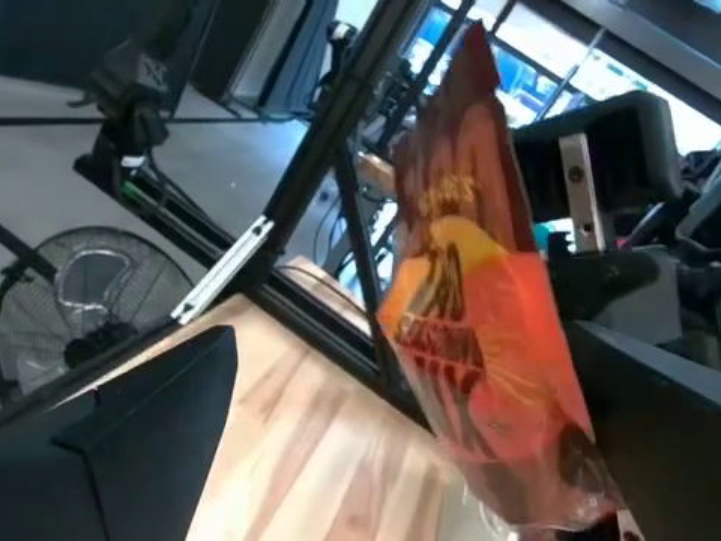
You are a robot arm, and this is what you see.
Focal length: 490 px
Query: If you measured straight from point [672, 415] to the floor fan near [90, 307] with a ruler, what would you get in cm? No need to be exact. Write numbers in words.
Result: one hundred nineteen centimetres
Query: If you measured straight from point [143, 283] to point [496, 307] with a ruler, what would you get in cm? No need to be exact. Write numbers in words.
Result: one hundred nine centimetres
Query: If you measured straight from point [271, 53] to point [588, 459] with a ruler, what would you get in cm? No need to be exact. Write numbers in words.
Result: four hundred sixteen centimetres
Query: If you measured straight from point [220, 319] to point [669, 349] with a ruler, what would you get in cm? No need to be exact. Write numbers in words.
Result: forty-eight centimetres
